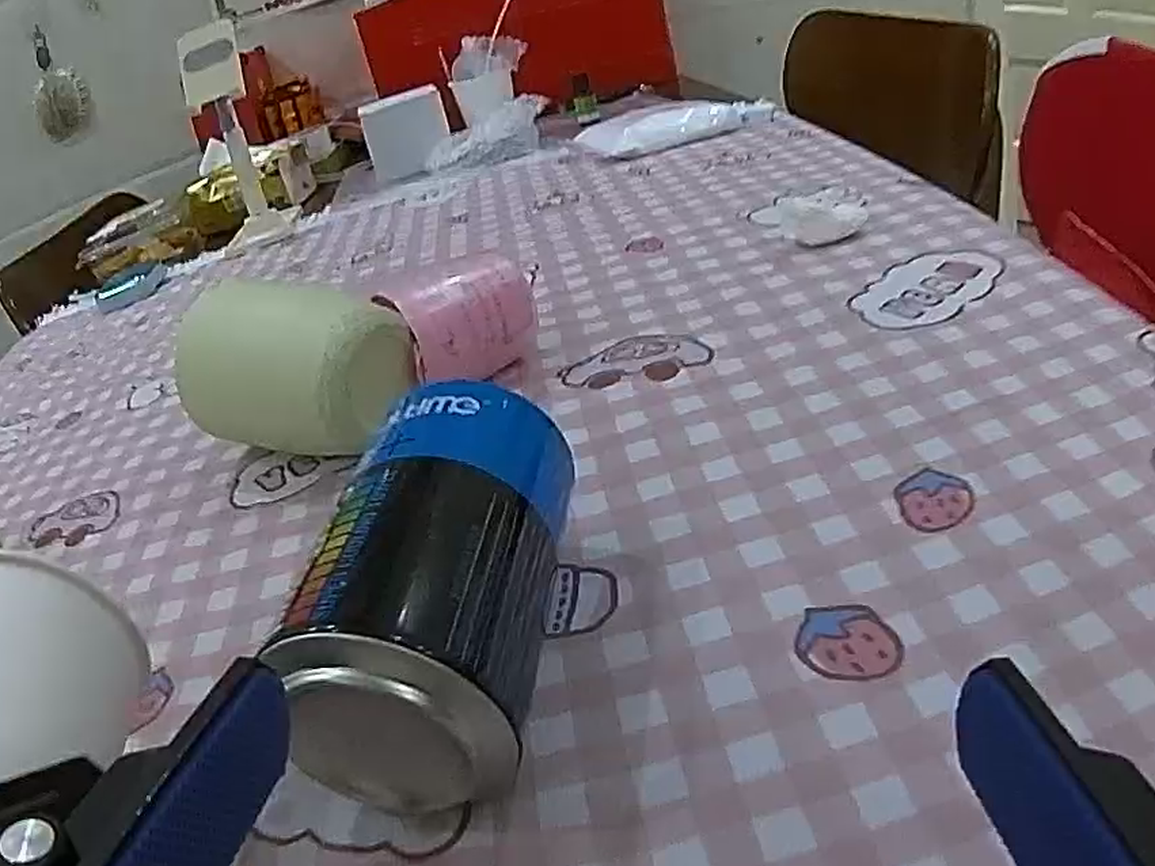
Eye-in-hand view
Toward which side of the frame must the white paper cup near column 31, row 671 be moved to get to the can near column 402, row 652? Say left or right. Right.
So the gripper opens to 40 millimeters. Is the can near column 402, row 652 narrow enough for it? No.
